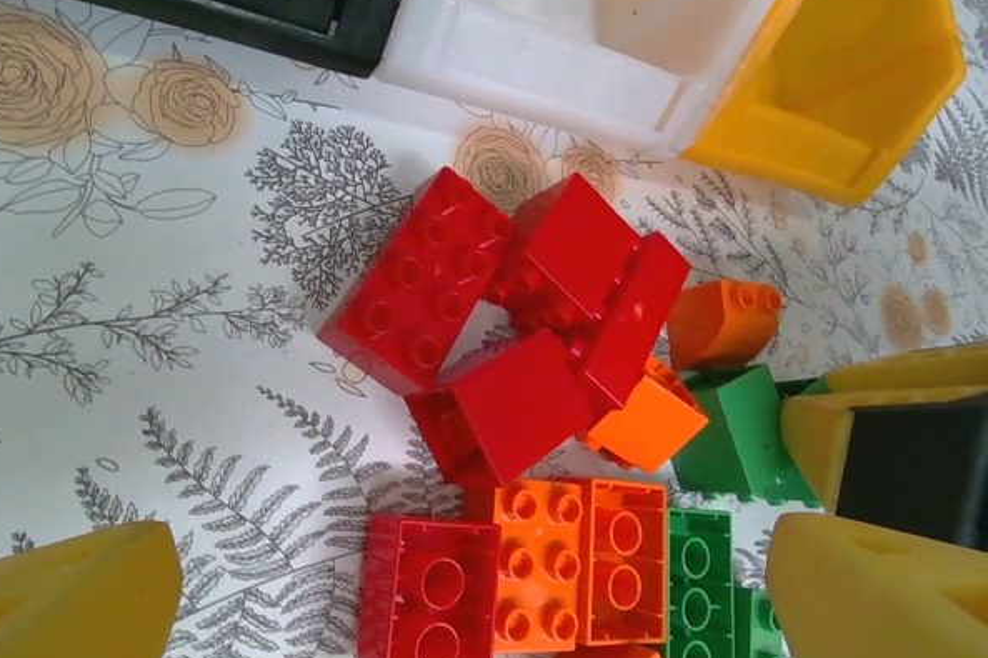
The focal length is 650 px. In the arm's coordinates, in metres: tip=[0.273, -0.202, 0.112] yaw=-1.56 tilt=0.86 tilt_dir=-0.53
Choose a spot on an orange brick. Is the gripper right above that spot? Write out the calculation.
Orange brick: pixel (723, 320)
Going straight down, the gripper lands at: (287, 519)
Offset right in the picture ≈ 0.150 m
Offset up in the picture ≈ 0.065 m
Picture right, in the arm's axes = (cos(yaw), sin(yaw)) = (cos(-1.56), sin(-1.56)) = (0.011, -1.000)
Picture up, in the arm's axes = (-sin(yaw), cos(yaw)) = (1.000, 0.011)
Move = offset right × picture right + offset up × picture up = 0.150 × (0.011, -1.000) + 0.065 × (1.000, 0.011) = (0.067, -0.149) m
New position = tip + move = (0.273, -0.202) + (0.067, -0.149) = (0.340, -0.351) m
Length of the move = √(0.067² + (-0.149)²) = 0.163 m
Lined up (within 0.02 m)? 0.163 ≥ 0.02, so no
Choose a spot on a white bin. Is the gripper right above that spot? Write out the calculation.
White bin: pixel (608, 29)
Going straight down, the gripper lands at: (287, 519)
Offset right in the picture ≈ 0.119 m
Offset up in the picture ≈ 0.190 m
Picture right, in the arm's axes = (cos(yaw), sin(yaw)) = (cos(-1.56), sin(-1.56)) = (0.011, -1.000)
Picture up, in the arm's axes = (-sin(yaw), cos(yaw)) = (1.000, 0.011)
Move = offset right × picture right + offset up × picture up = 0.119 × (0.011, -1.000) + 0.190 × (1.000, 0.011) = (0.191, -0.117) m
New position = tip + move = (0.273, -0.202) + (0.191, -0.117) = (0.464, -0.319) m
Length of the move = √(0.191² + (-0.117)²) = 0.224 m
Lined up (within 0.02 m)? 0.224 ≥ 0.02, so no
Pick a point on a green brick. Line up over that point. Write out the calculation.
Green brick: pixel (738, 457)
Going straight down, the gripper lands at: (287, 519)
Offset right in the picture ≈ 0.148 m
Offset up in the picture ≈ 0.015 m
Picture right, in the arm's axes = (cos(yaw), sin(yaw)) = (cos(-1.56), sin(-1.56)) = (0.011, -1.000)
Picture up, in the arm's axes = (-sin(yaw), cos(yaw)) = (1.000, 0.011)
Move = offset right × picture right + offset up × picture up = 0.148 × (0.011, -1.000) + 0.015 × (1.000, 0.011) = (0.017, -0.148) m
New position = tip + move = (0.273, -0.202) + (0.017, -0.148) = (0.290, -0.350) m
Length of the move = √(0.017² + (-0.148)²) = 0.149 m
Lined up before moving (within 0.02 m)? 0.149 ≥ 0.02, so no
